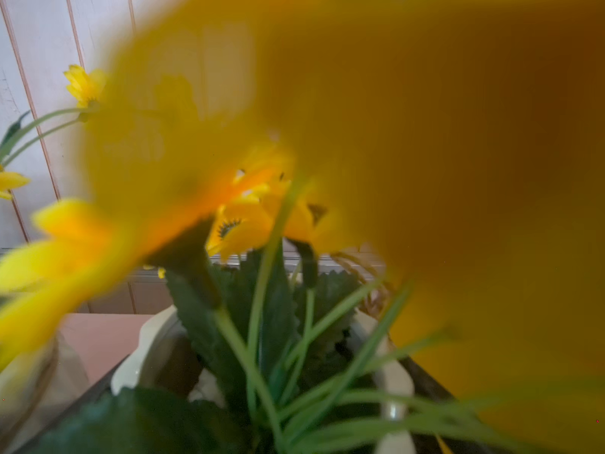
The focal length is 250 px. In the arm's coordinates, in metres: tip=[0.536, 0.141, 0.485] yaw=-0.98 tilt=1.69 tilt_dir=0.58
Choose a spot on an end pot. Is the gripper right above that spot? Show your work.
End pot: pixel (394, 377)
Spot straight below the gripper: (268, 368)
Error right in the image ≈ 0.038 m
Error up in the image ≈ -0.016 m
Image right, in the arm's axes = (cos(yaw), sin(yaw)) = (cos(-0.98), sin(-0.98)) = (0.557, -0.830)
Image up, in the arm's axes = (-sin(yaw), cos(yaw)) = (0.830, 0.557)
Move = error right × image right + error up × image up = 0.038 × (0.557, -0.830) + (-0.016) × (0.830, 0.557) = (0.008, -0.040) m
Goal = tip + move = (0.536, 0.141) + (0.008, -0.040) = (0.544, 0.101) m
Distance to move = √(0.008² + (-0.040)²) = 0.041 m
Lined up (within 0.02 m)? 0.041 ≥ 0.02, so no
